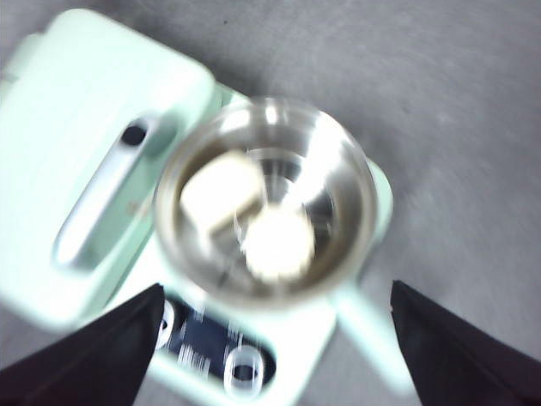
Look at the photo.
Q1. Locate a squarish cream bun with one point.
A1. <220, 190>

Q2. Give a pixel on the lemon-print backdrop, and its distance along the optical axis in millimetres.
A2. Not in frame

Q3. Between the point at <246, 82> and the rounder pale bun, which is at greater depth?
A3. The point at <246, 82>

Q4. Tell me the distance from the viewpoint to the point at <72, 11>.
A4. About 343 mm

